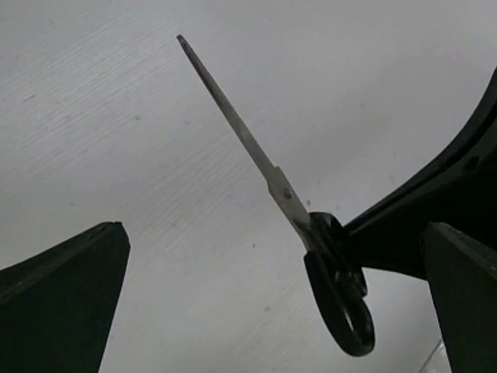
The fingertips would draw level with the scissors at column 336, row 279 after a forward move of 24 mm.
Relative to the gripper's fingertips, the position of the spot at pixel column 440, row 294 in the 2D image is lower.
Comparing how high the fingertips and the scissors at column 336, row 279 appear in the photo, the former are higher.
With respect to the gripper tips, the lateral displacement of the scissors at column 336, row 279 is 25 mm right.
